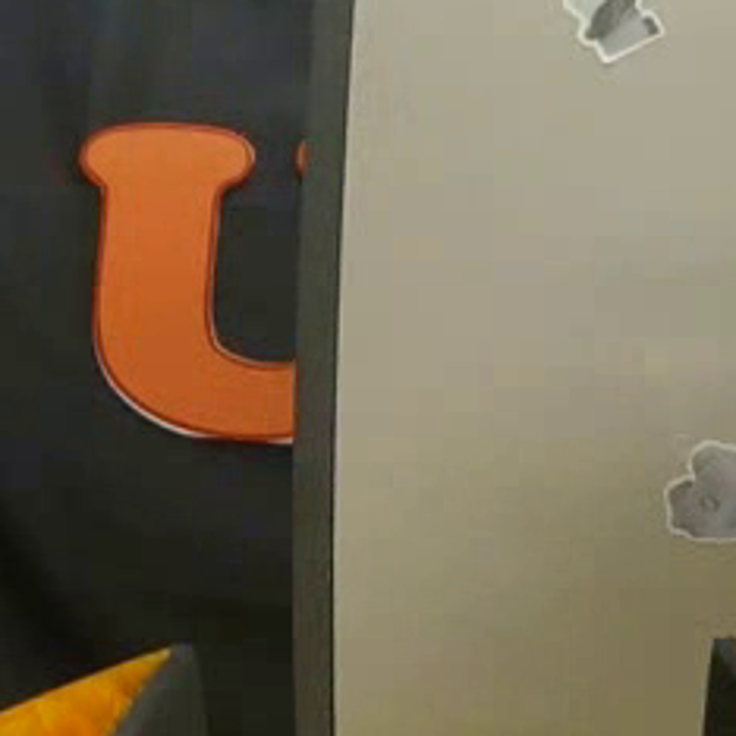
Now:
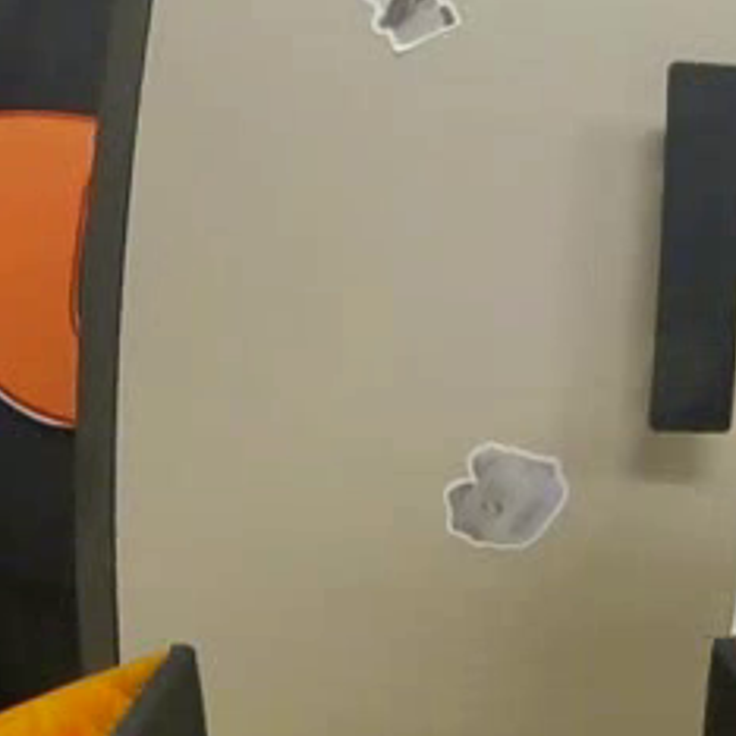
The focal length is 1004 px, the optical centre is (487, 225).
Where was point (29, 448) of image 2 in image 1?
[177, 462]
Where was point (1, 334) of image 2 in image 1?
[137, 349]
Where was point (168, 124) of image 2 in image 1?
[377, 139]
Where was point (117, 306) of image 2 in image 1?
[334, 323]
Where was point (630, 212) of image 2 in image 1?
out of view
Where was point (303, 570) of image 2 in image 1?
[527, 576]
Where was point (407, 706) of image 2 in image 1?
[625, 703]
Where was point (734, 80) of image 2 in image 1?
out of view
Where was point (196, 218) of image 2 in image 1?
[412, 233]
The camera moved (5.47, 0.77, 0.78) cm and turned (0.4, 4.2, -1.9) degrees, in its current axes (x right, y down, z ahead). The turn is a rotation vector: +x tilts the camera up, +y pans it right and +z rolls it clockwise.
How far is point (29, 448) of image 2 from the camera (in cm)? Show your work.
In image 1: (177, 462)
Lens distortion: too large to triangulate
Depth by eye ≈ 76.7 cm
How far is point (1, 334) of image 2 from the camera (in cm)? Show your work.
In image 1: (137, 349)
Lens distortion: too large to triangulate
Depth by eye ≈ 77.2 cm
